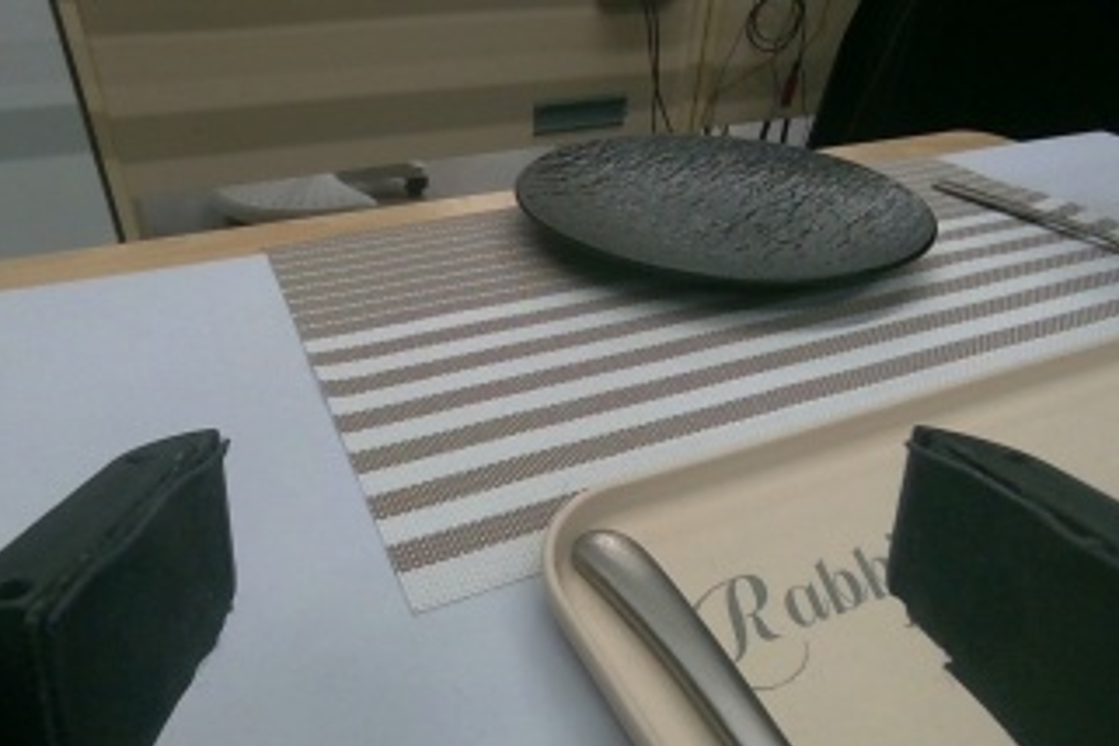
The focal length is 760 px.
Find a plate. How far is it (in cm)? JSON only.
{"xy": [747, 214], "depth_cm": 40.4}
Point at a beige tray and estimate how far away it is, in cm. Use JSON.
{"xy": [768, 517], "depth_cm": 22.2}
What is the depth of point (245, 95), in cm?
128.5
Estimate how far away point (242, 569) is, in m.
0.21
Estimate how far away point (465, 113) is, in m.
1.46
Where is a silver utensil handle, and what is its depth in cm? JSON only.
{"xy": [618, 566], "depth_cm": 19.8}
